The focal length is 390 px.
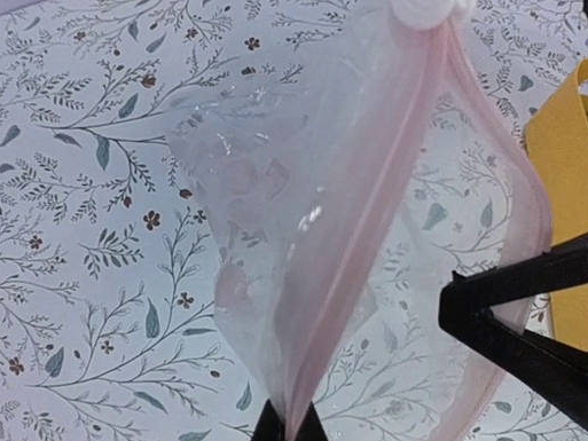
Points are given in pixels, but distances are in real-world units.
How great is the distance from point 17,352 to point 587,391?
0.425 m

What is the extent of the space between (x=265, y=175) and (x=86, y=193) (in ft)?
0.576

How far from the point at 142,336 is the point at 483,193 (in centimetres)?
35.1

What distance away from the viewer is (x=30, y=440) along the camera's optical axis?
283mm

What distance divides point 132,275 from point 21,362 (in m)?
0.153

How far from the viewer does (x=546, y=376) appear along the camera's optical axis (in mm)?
96

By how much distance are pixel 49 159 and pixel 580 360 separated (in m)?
0.441

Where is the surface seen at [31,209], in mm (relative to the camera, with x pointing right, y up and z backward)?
(-265, 11, -335)

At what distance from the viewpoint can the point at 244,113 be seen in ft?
1.200

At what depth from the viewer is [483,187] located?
0.363m

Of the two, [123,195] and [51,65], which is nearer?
[123,195]

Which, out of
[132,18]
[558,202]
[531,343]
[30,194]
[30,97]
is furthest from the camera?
[132,18]

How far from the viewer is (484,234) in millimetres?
353

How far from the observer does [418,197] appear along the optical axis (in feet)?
1.171

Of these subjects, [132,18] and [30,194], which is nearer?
[30,194]

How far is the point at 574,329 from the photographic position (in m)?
0.293

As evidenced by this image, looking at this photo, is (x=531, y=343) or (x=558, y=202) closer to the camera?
(x=531, y=343)

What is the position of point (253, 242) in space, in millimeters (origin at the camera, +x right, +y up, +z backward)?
(-35, -19, -340)

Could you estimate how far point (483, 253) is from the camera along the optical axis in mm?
348

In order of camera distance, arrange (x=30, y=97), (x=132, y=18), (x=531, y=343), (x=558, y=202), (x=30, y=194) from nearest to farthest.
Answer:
1. (x=531, y=343)
2. (x=558, y=202)
3. (x=30, y=194)
4. (x=30, y=97)
5. (x=132, y=18)

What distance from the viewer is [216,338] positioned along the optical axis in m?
0.321

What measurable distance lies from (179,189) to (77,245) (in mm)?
114

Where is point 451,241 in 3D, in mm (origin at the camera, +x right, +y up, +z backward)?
(148, -20, -349)
